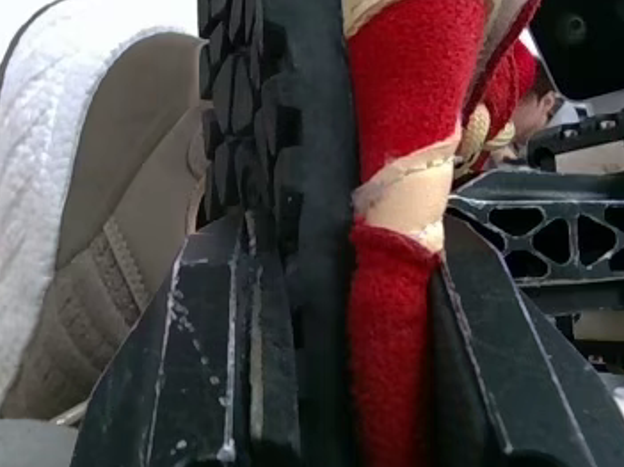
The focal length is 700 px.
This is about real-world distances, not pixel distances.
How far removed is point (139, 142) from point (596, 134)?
0.138 metres

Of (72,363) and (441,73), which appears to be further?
(72,363)

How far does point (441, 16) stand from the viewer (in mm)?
78

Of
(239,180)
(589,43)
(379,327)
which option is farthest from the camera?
(589,43)

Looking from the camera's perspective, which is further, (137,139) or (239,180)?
(137,139)

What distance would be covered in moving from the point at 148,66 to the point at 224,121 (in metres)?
0.132

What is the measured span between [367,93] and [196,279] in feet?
0.090

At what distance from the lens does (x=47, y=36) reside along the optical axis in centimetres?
23.6

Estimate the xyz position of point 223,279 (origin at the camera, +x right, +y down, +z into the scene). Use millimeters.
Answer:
(-9, 5, 74)

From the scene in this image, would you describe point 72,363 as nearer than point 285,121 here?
No

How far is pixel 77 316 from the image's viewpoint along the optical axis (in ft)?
0.749

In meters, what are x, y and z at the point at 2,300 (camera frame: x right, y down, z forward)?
(-0.108, 0.024, 0.243)

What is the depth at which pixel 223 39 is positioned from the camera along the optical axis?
11.1 cm

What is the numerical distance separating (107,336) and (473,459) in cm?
18.2

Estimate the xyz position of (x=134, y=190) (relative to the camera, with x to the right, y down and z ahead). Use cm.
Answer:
(-5.6, -1.4, 22.2)

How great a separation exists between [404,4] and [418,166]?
0.061ft

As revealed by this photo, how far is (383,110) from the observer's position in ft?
0.259

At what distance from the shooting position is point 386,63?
0.079m

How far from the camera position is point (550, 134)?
166 millimetres

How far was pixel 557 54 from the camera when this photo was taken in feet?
0.584

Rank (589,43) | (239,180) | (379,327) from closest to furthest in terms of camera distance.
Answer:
(379,327) → (239,180) → (589,43)

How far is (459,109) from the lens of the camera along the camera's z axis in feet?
0.261

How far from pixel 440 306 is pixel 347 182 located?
1.7cm
